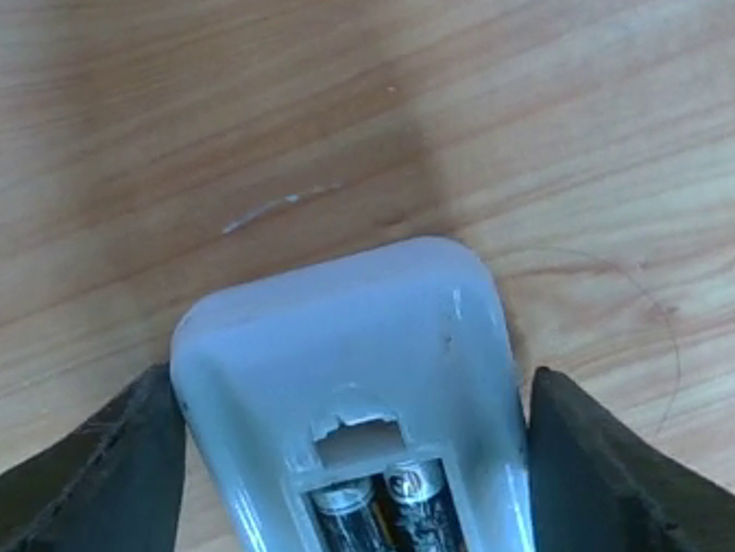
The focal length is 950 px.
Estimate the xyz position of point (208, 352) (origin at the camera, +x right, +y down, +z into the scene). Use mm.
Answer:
(-22, 10, 129)

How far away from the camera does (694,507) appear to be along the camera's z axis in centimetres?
9.2

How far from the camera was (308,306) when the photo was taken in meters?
0.13

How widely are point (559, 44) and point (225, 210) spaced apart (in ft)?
0.17

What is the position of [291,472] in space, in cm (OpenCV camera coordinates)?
(-1.1, 2.8, 13.4)

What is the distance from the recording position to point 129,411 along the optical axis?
0.12 meters

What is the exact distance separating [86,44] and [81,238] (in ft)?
0.10

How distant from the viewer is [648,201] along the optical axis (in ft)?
0.47

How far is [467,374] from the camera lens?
0.13 m

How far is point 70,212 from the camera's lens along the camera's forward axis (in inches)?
5.39

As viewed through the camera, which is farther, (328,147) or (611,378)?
(611,378)

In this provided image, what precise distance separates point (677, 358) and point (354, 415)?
0.06 metres

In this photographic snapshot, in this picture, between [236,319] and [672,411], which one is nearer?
[236,319]

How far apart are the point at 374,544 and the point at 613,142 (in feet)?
0.23

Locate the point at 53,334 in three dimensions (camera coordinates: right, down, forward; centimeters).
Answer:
(-4.9, 0.9, 14.6)

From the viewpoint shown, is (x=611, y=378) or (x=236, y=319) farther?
(x=611, y=378)

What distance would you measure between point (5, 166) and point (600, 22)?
0.09 m

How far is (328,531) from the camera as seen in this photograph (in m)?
0.14

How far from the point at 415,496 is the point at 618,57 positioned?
6.9 centimetres

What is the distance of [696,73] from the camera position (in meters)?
0.14

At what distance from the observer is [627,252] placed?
14.8cm
